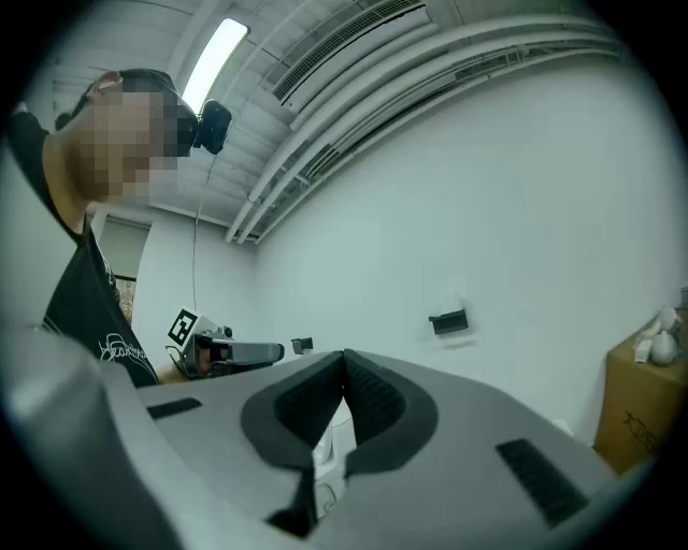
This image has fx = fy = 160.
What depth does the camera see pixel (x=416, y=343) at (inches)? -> 31.2 in.
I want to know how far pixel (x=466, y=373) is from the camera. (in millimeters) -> 605 mm.
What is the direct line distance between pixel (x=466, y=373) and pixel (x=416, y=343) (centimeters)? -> 29.7 cm.
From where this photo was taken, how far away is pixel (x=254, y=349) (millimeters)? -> 194 mm.
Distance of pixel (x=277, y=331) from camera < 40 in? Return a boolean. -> False
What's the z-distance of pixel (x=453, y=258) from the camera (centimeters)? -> 74.6 cm.
